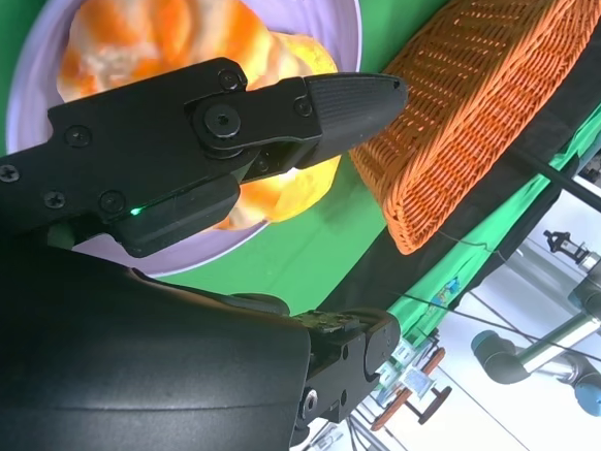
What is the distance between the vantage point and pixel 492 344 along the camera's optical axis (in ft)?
4.572

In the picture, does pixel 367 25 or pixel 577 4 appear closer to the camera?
pixel 367 25

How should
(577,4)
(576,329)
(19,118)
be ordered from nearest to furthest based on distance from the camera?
(19,118) → (577,4) → (576,329)

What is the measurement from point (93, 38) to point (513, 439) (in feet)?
6.853

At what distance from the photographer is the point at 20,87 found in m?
0.125

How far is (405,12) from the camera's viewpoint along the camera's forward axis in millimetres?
292

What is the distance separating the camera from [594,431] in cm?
157.3

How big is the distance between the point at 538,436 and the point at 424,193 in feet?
5.817

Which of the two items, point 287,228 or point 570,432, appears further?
point 570,432

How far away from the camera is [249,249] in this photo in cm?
34.4

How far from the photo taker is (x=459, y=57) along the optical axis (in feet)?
0.944

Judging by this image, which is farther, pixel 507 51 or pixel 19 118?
pixel 507 51

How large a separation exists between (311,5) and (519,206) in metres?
0.881

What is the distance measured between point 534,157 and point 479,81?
2.214 ft

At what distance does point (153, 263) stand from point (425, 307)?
2.410 ft

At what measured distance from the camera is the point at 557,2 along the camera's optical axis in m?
0.254

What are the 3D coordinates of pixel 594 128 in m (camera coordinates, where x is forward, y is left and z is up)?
(0.950, -0.725, 0.240)

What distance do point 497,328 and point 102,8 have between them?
6.458 feet

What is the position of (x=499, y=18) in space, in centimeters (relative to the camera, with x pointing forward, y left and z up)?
(28.2, -14.4, 15.1)

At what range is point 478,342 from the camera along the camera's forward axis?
1.431m

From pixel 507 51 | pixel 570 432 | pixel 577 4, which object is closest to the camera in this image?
pixel 507 51

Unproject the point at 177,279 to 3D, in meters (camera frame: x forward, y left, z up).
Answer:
(0.296, 0.090, -0.039)

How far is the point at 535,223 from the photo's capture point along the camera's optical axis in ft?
4.248
